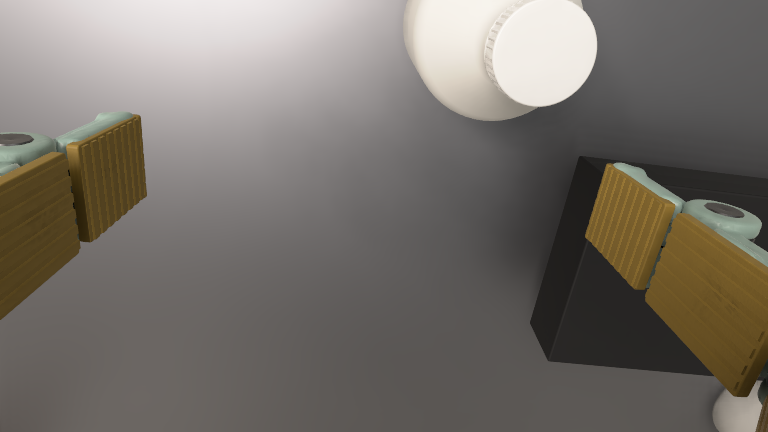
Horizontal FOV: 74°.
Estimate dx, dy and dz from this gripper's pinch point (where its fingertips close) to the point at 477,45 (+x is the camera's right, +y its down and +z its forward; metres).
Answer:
(0.054, -0.079, 0.080)

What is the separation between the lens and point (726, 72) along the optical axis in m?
0.463

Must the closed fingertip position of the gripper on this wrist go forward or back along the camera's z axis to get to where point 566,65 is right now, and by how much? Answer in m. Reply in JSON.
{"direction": "forward", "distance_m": 0.043}

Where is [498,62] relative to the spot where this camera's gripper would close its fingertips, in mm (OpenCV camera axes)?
(57, -58, 42)

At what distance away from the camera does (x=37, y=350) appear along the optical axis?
0.570m

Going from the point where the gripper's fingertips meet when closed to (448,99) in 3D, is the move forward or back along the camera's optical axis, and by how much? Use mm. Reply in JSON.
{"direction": "forward", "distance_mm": 131}

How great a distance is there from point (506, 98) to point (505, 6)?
0.054 meters

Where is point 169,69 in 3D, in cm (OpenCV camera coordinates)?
(-19.0, -12.9, 45.1)

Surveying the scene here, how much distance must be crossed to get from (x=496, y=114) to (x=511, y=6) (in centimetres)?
9.1

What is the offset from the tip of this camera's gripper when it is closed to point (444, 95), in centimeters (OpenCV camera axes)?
(4.2, -6.3, 13.0)

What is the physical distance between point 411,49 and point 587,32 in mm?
143

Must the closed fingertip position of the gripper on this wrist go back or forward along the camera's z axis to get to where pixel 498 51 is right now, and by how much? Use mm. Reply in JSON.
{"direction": "forward", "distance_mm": 40}

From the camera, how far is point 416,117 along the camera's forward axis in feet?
1.552

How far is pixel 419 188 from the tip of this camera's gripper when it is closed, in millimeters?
305

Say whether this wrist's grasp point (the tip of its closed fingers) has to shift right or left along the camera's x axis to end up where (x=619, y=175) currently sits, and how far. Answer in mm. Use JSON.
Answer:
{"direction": "right", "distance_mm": 90}

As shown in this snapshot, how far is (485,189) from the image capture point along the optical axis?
0.504m

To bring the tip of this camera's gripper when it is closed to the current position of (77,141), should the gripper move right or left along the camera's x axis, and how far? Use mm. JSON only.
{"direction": "left", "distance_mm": 88}

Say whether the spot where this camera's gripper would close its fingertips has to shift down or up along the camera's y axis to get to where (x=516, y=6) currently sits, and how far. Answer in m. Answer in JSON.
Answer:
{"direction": "up", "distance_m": 0.084}

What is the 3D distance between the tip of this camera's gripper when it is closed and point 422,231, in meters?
0.326

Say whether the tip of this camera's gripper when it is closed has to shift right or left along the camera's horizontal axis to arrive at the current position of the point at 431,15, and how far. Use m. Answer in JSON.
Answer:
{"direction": "right", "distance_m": 0.032}
